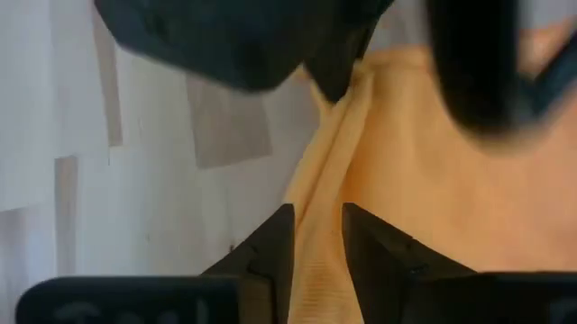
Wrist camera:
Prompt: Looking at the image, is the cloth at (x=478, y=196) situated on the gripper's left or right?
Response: Right.

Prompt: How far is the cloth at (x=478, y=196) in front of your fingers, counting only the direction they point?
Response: About 5.0 cm.

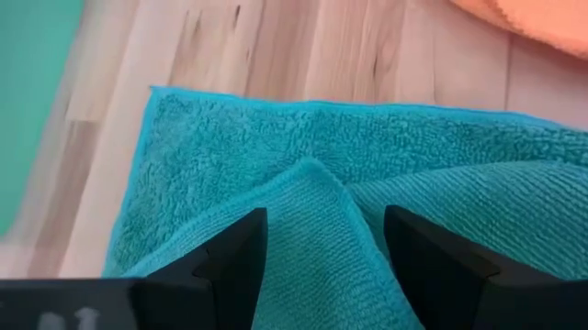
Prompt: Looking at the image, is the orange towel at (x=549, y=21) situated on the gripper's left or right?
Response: Right.

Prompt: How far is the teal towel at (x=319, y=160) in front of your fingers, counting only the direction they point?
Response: About 3.0 cm.

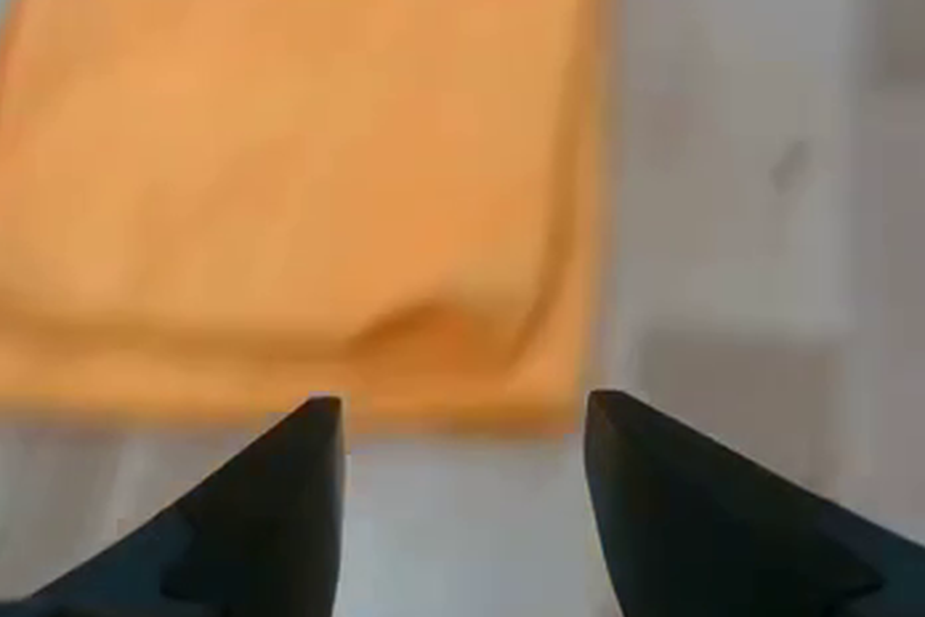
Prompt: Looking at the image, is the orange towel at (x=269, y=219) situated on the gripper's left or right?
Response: Left.

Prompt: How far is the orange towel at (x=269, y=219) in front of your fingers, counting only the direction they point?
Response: About 14.0 cm.

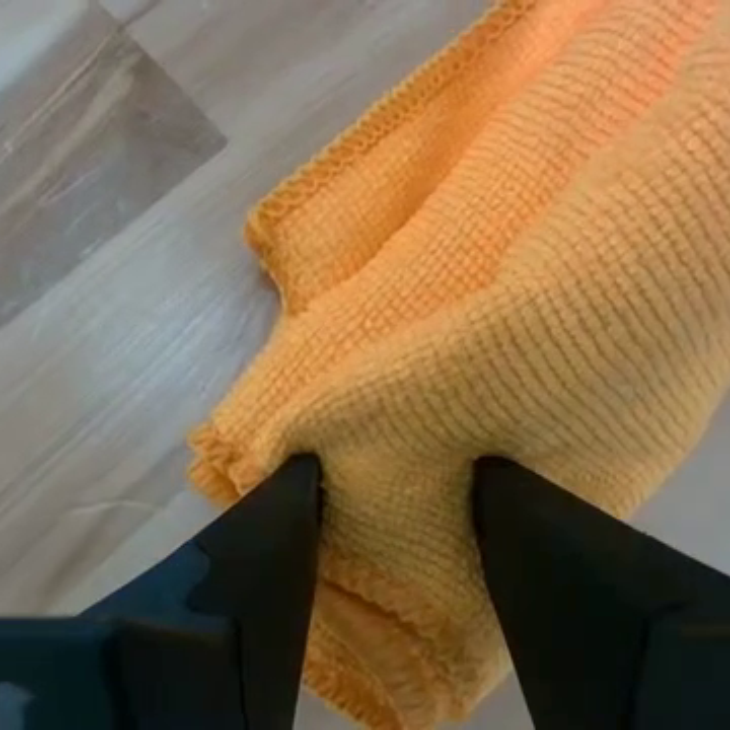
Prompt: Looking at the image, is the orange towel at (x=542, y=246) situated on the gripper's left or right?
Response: Right.

